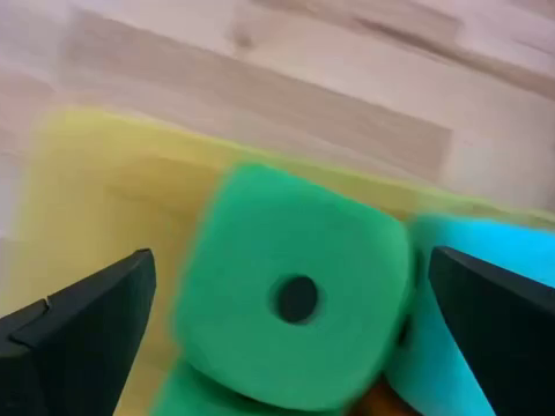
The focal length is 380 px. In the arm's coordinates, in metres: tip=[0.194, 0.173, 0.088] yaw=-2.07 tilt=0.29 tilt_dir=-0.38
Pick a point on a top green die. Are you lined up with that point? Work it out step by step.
Top green die: pixel (293, 290)
Where the gripper would land: (301, 255)
Offset right in the image ≈ -0.003 m
Offset up in the image ≈ -0.013 m
Image right, in the arm's axes = (cos(yaw), sin(yaw)) = (cos(-2.07), sin(-2.07)) = (-0.479, -0.878)
Image up, in the arm's axes = (-sin(yaw), cos(yaw)) = (0.878, -0.479)
Move = offset right × image right + offset up × image up = -0.003 × (-0.479, -0.878) + (-0.013) × (0.878, -0.479) = (-0.010, 0.009) m
Target = tip + move = (0.194, 0.173) + (-0.010, 0.009) = (0.184, 0.182) m
Length of the move = √((-0.010)² + 0.009²) = 0.013 m
Lined up (within 0.02 m)? 0.013 < 0.02, so yes
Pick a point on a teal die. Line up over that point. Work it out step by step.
Teal die: pixel (531, 252)
Where the gripper would land: (301, 255)
Offset right in the image ≈ 0.081 m
Offset up in the image ≈ 0.000 m
Image right, in the arm's axes = (cos(yaw), sin(yaw)) = (cos(-2.07), sin(-2.07)) = (-0.479, -0.878)
Image up, in the arm's axes = (-sin(yaw), cos(yaw)) = (0.878, -0.479)
Move = offset right × image right + offset up × image up = 0.081 × (-0.479, -0.878) + 0.000 × (0.878, -0.479) = (-0.039, -0.071) m
Target = tip + move = (0.194, 0.173) + (-0.039, -0.071) = (0.155, 0.102) m
Length of the move = √((-0.039)² + (-0.071)²) = 0.081 m
Already lined up (within 0.02 m)? 0.081 ≥ 0.02, so no
